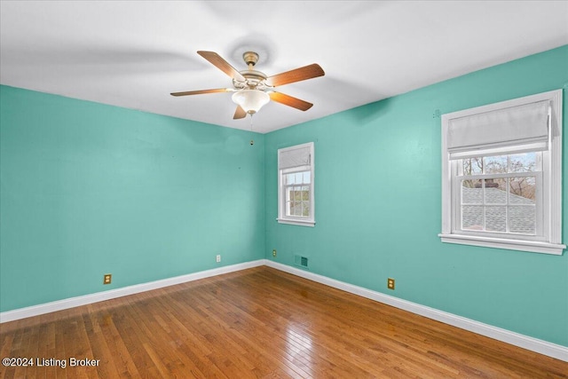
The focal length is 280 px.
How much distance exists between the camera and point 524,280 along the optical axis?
2449mm

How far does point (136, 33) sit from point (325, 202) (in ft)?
10.2

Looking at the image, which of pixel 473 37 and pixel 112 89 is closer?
pixel 473 37

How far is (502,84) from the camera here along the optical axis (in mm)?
2580

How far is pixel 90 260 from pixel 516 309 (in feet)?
15.3

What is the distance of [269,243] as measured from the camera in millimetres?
5242

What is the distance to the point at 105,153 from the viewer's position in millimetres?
3631

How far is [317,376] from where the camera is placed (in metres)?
2.08

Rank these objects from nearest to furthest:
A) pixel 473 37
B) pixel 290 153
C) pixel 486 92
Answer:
1. pixel 473 37
2. pixel 486 92
3. pixel 290 153

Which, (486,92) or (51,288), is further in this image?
(51,288)

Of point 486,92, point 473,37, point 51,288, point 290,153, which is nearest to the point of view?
point 473,37

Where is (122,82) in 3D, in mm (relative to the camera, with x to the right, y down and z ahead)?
(-1722, -1148, 2941)

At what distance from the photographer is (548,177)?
7.68 ft

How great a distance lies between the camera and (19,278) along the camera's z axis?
3062 millimetres

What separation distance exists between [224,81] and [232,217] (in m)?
2.57

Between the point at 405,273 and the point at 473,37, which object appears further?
the point at 405,273

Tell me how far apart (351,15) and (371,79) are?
44.1 inches

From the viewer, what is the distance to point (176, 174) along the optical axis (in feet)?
13.9

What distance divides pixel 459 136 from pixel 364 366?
7.73 feet

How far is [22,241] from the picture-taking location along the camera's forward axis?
3.08 m

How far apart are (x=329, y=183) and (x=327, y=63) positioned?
1.94 meters

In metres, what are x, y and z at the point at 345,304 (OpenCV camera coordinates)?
(0.76, 1.43, 3.41)

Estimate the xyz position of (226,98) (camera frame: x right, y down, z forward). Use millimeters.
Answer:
(-713, -1138, 3426)
